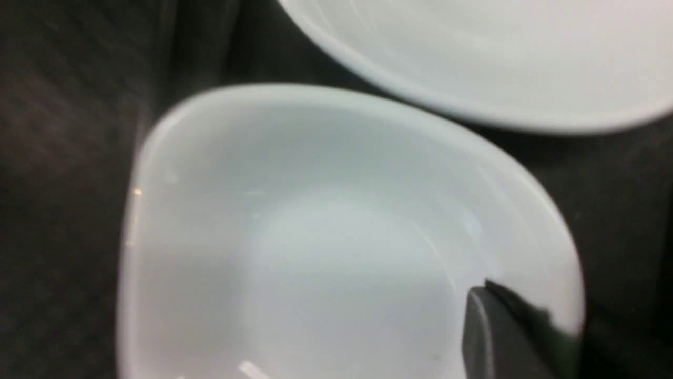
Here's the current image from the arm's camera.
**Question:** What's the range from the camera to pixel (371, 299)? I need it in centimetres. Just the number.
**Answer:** 14.3

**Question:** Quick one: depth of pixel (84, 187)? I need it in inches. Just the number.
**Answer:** 6.9

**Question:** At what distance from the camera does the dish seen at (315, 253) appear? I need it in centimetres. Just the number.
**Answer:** 14.5

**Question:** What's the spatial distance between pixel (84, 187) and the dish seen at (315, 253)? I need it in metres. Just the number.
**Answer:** 0.093

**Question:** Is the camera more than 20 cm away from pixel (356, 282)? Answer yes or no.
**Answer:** No.

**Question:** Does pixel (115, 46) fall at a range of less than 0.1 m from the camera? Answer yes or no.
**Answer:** No.

